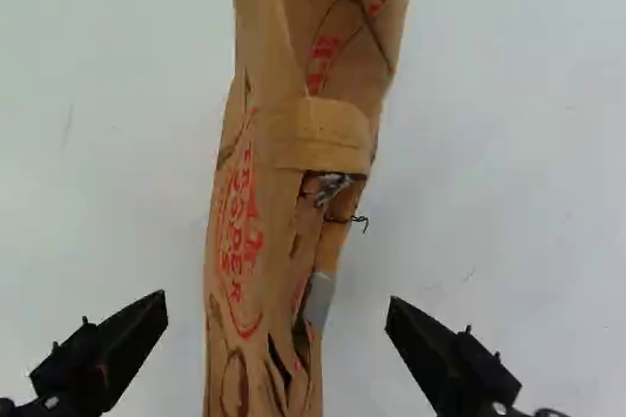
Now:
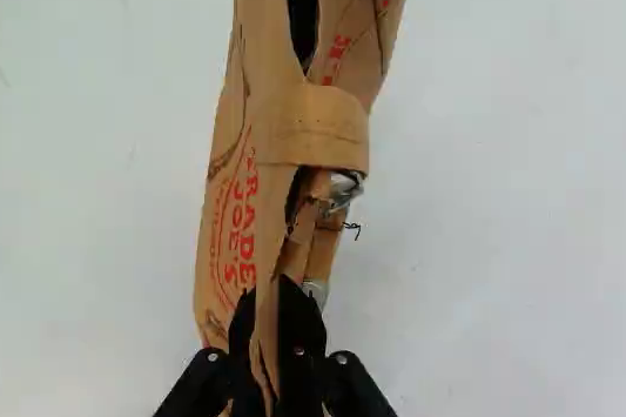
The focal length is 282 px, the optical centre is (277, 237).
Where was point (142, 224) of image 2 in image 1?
[87, 223]
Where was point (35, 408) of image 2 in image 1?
out of view
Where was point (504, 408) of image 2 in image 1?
out of view
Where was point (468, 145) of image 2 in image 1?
[561, 107]
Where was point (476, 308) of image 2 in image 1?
[544, 334]
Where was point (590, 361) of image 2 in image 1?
out of view
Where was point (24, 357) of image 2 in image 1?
out of view
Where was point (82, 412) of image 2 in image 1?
out of view
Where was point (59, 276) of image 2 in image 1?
out of view
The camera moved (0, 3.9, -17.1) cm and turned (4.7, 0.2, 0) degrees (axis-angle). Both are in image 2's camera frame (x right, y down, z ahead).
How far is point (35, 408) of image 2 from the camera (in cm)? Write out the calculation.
Match in image 1: out of view, so can't triangulate
Estimated depth: about 64.7 cm
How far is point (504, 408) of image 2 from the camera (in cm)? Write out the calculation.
Match in image 1: out of view, so can't triangulate
Estimated depth: about 64.6 cm
